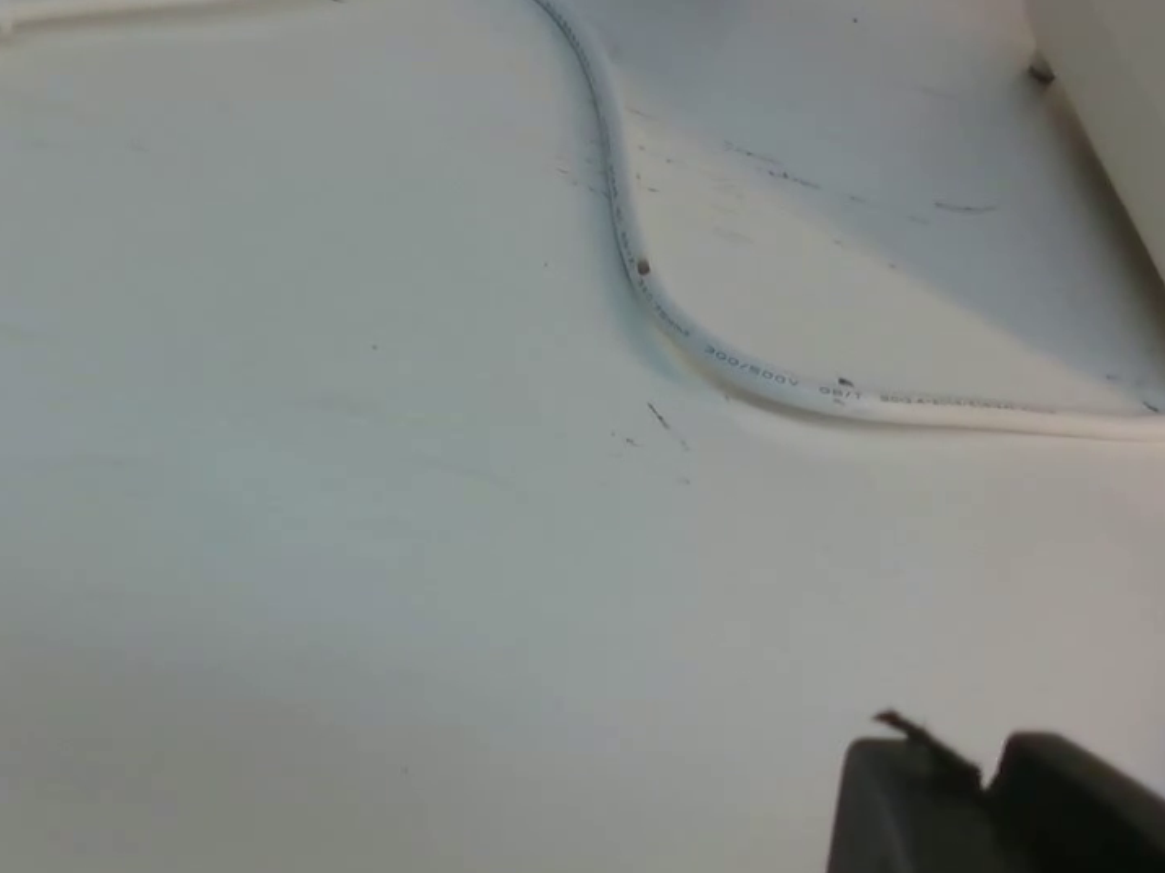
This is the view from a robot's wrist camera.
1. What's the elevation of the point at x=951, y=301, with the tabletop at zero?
approx. 0.000 m
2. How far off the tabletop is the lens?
approx. 0.197 m
